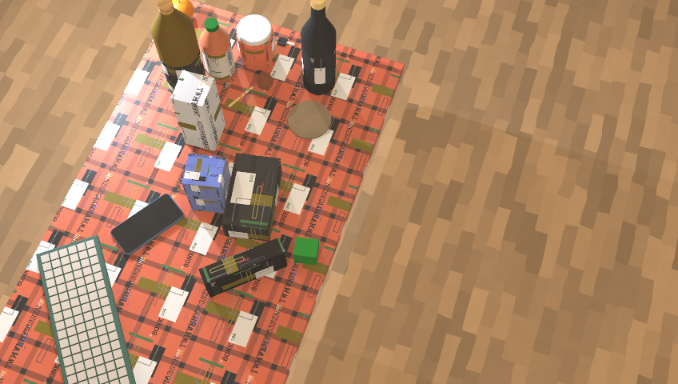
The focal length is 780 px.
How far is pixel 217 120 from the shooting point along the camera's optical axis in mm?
1712

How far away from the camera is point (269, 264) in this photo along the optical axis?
1.58 meters

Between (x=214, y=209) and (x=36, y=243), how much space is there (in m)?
1.07

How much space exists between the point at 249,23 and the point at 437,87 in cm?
112.1

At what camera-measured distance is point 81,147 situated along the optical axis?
8.598 ft

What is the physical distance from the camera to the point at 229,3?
288.3 cm

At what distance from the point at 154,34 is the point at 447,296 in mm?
1269

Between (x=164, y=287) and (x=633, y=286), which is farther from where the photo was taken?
(x=633, y=286)

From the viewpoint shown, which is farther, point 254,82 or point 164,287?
point 254,82

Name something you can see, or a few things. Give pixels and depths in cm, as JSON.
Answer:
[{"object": "keyboard", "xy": [84, 314], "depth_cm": 157.3}, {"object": "block", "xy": [306, 250], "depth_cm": 160.8}]

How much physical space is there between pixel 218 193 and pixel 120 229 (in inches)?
9.55

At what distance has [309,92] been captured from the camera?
1822 millimetres

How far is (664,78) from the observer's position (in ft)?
9.09

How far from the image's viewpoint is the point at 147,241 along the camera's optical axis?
1.65 metres

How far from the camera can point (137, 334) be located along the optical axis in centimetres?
157.5

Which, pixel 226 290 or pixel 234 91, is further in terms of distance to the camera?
pixel 234 91

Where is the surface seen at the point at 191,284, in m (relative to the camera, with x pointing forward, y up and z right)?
(1.621, -0.192, -0.307)

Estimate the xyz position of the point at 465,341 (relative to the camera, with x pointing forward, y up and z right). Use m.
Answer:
(2.361, -0.451, 0.384)
